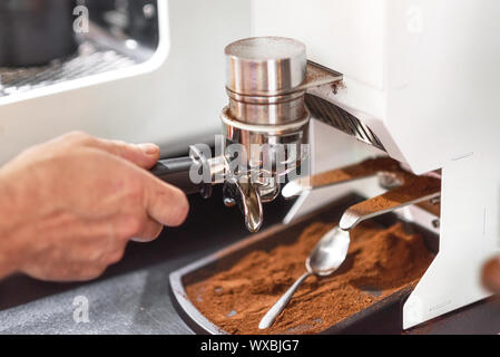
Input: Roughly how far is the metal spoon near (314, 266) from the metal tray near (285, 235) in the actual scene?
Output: 6.1 cm
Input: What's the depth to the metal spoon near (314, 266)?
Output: 95.3 cm
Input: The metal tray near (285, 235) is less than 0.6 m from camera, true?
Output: no
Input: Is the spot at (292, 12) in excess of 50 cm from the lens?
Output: yes
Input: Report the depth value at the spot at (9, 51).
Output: 101.5 cm
